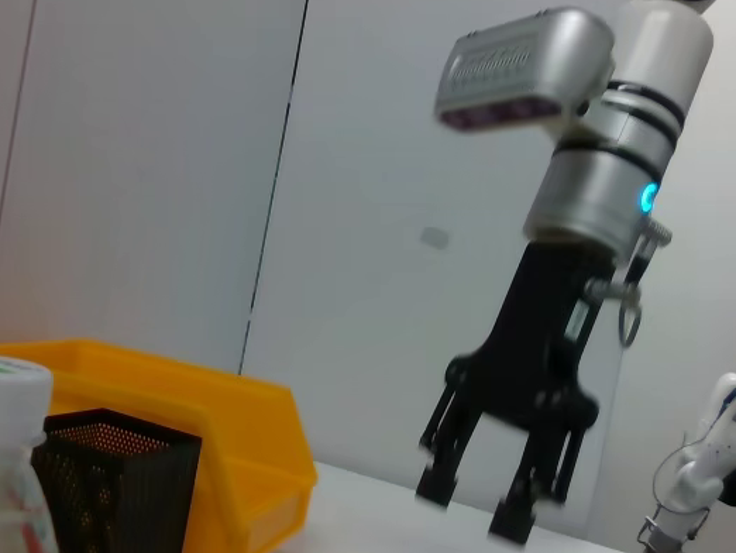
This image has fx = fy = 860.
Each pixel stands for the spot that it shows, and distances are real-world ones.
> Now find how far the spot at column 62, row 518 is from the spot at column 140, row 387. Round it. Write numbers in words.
Ten inches.
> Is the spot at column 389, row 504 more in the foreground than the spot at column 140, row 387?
No.
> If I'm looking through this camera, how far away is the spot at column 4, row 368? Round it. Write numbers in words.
Nine inches.
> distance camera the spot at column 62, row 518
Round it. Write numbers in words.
Seventeen inches.
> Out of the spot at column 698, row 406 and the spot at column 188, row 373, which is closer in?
The spot at column 188, row 373.
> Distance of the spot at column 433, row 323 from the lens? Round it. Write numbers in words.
Thirty-seven inches.
